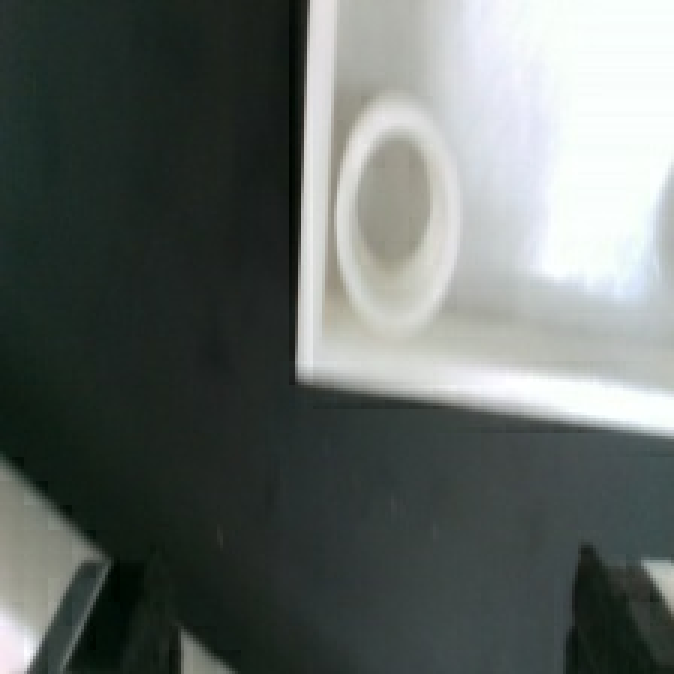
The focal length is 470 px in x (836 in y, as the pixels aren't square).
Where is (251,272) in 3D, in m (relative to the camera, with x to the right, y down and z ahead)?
(-0.030, -0.011, 0.156)

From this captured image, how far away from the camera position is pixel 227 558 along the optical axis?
0.572ft

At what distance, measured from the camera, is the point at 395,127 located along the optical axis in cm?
13.7

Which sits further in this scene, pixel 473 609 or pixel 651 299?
pixel 473 609

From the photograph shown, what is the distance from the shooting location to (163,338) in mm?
160

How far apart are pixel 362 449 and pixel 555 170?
8.0 centimetres

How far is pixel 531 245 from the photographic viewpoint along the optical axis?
152 millimetres

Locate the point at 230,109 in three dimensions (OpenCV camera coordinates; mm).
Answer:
(-34, -38, 147)

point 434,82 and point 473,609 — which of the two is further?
point 473,609

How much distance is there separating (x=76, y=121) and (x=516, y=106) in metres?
0.135

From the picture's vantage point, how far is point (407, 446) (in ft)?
0.541

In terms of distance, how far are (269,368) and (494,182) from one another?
0.081m

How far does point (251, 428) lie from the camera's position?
16.5 centimetres

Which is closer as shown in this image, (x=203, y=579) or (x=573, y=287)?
(x=573, y=287)

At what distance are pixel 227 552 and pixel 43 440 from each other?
2.67 inches

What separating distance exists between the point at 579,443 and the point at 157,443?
146 millimetres

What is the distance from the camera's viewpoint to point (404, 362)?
159 millimetres

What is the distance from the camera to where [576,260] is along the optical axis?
15.2cm

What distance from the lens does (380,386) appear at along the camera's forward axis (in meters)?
0.161

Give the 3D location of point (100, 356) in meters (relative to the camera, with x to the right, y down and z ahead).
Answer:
(-0.082, 0.005, 0.162)
